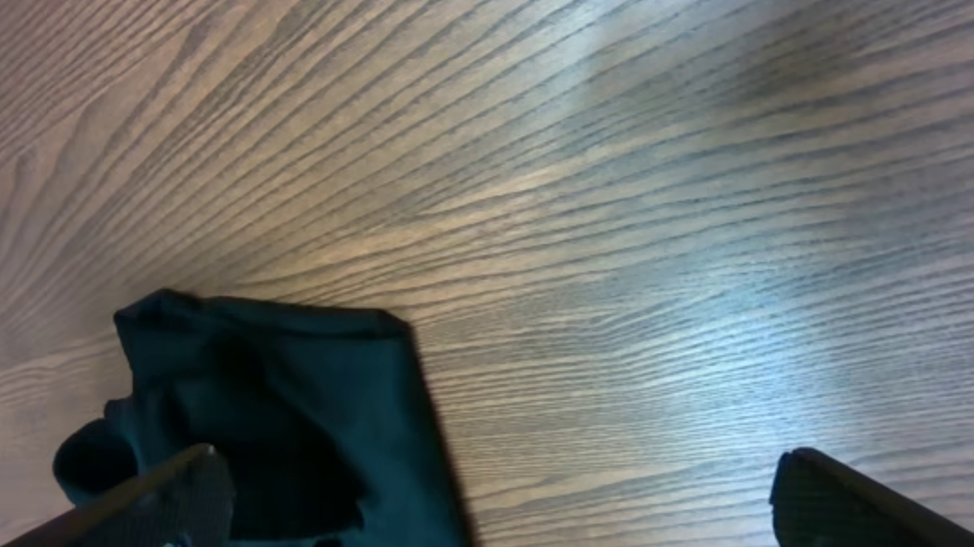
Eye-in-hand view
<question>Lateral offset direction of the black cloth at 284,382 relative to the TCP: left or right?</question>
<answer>Left.</answer>
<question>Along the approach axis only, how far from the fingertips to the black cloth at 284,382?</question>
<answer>0.201 m.</answer>
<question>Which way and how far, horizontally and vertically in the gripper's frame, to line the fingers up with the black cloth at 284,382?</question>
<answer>0.125 m to the left / 0.128 m down.</answer>
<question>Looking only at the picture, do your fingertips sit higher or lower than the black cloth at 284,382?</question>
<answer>Lower.</answer>
